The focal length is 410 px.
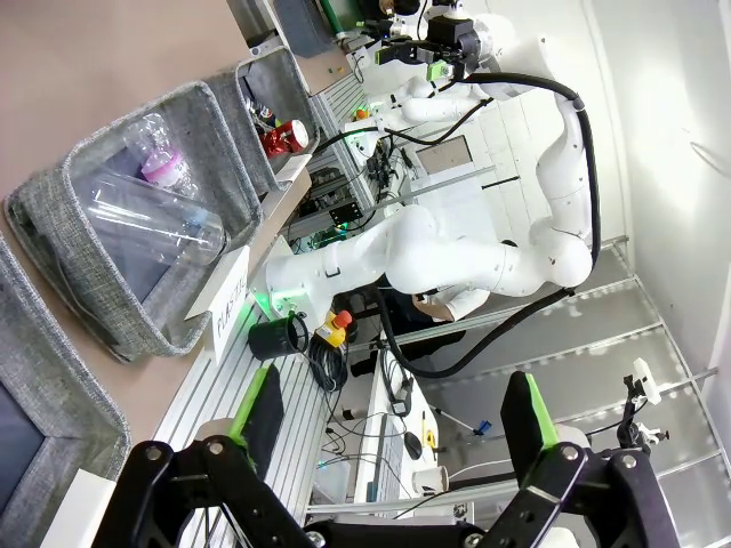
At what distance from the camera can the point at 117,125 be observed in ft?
1.025

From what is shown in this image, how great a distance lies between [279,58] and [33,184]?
2.011 feet

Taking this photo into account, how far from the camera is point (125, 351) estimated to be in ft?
1.197

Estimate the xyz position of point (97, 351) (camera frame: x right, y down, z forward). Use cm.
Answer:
(-27.2, 7.2, 35.6)

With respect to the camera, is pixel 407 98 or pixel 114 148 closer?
pixel 114 148

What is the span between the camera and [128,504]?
0.075m

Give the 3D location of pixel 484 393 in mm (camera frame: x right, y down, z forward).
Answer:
(877, 832, 2884)

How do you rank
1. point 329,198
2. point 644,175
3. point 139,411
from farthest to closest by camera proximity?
point 644,175 > point 329,198 > point 139,411

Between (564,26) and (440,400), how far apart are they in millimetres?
3012

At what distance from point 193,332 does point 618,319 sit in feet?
10.471

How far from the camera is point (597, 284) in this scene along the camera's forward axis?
3.081 metres

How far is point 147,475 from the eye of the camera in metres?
0.084

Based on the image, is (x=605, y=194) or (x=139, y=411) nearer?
(x=139, y=411)

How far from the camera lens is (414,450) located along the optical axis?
47.03 inches

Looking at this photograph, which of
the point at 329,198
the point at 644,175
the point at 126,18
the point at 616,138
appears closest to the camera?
the point at 126,18

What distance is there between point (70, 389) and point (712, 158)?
2685mm

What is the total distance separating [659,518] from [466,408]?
3.010 m

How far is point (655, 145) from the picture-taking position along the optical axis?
7.423 feet

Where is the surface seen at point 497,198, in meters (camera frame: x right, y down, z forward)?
(1.025, -0.637, 3.069)

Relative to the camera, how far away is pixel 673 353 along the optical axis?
7.690 ft

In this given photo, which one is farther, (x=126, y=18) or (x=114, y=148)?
(x=126, y=18)

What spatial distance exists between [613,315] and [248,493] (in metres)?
3.358

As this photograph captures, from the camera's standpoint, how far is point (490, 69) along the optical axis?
26.29 inches
